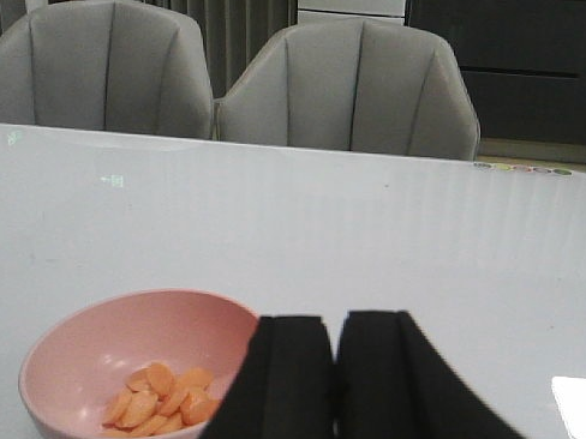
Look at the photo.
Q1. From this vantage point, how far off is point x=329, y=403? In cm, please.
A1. 9

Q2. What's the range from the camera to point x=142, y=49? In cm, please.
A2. 117

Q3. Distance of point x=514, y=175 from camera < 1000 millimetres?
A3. yes

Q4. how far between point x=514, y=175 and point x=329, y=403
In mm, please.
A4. 776

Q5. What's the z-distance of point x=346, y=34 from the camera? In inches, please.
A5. 45

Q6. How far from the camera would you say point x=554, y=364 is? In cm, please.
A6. 44

